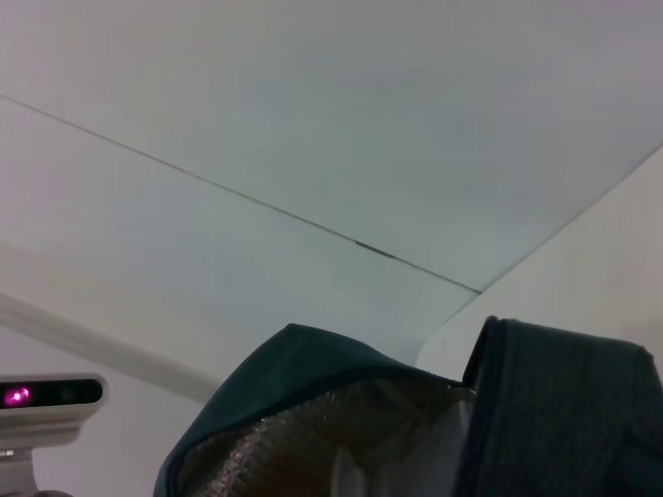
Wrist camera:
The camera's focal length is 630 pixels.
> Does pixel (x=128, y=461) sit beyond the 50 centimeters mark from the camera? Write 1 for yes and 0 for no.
1
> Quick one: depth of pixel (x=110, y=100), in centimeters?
Roughly 58.2 centimeters
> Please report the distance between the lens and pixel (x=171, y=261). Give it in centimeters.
Roughly 83.2 centimeters
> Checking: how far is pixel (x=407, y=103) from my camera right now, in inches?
Roughly 19.6 inches
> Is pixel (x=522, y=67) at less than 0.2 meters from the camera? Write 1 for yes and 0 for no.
0
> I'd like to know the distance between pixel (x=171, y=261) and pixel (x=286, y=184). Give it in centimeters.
Roughly 28.2 centimeters
